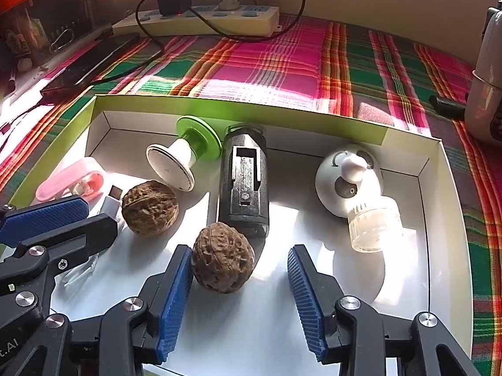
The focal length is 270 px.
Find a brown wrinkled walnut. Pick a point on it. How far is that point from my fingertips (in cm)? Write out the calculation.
Where the fingertips would meet: pixel (240, 259), depth ≈ 12.9 cm
Brown wrinkled walnut: pixel (221, 257), depth ≈ 10.6 cm
Forward = object depth − fingertip depth = 10.6 − 12.9 = -2.3 cm
Right of the fingertips ≈ -0.8 cm
Down from the fingertips ≈ -0.7 cm
Straight-line distance = √(forward² + right² + down²) = √((-2.3)² + (-0.8)² + (-0.7)²) = 2.5 cm
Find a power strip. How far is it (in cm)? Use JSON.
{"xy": [248, 20], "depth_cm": 29.6}
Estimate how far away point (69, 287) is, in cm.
12.3
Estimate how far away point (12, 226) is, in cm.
9.8
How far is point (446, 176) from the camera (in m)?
0.117
